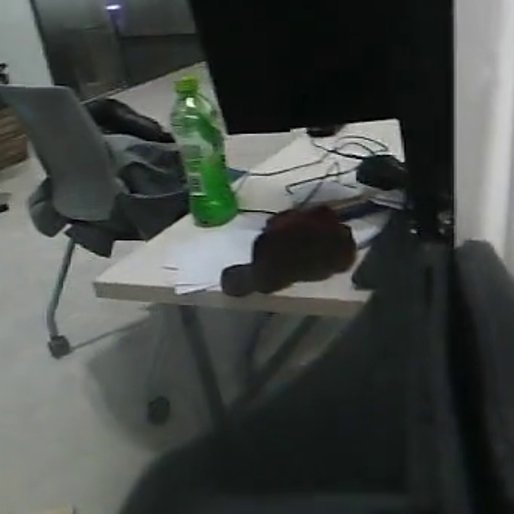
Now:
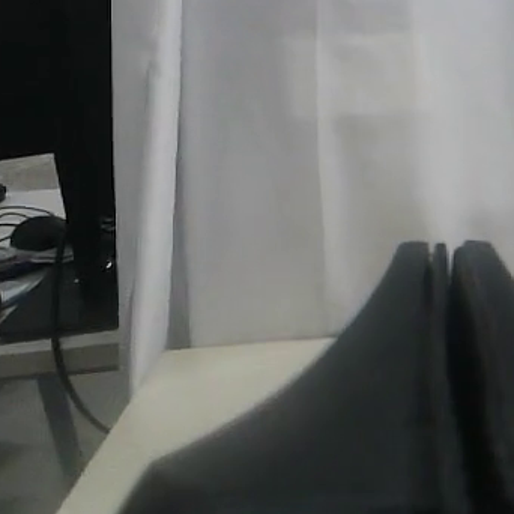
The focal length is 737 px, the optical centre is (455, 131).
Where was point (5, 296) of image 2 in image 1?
[358, 238]
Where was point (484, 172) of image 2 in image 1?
out of view
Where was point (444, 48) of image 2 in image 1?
out of view
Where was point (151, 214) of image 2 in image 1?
[486, 216]
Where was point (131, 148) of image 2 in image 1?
[469, 153]
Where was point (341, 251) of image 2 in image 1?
out of view
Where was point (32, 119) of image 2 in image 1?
[378, 90]
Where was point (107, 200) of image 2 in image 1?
[442, 176]
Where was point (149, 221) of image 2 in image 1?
[484, 223]
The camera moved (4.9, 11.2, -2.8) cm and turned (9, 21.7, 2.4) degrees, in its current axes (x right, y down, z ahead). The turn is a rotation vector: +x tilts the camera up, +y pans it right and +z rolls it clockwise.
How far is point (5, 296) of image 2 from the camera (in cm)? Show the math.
Same point in image 1: (358, 238)
Lens distortion: too large to triangulate
Depth by eye ≈ 86.2 cm
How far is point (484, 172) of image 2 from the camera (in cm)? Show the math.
Same point in image 1: out of view, so can't triangulate
Depth by eye ≈ 68.5 cm
